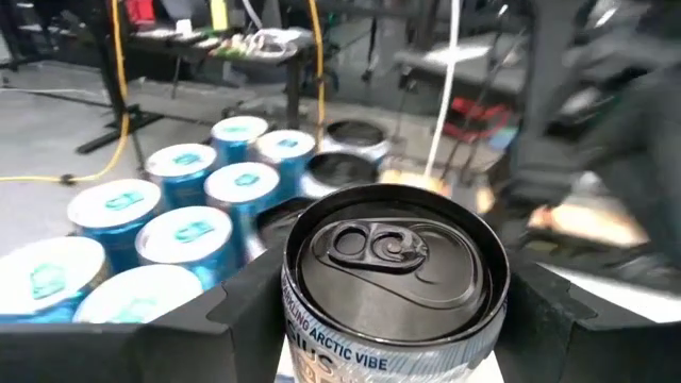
The photo places the point at (100,38) at a depth of 179.2 cm.
The photo places the point at (387,221) at a depth of 9.3 cm.
The photo places the point at (470,269) at a depth of 8.3 cm.
The photo places the point at (120,331) at a depth of 3.8 cm.
The photo places the point at (461,64) at a depth of 79.1 cm.
The photo places the point at (602,229) at a depth of 51.5 cm.
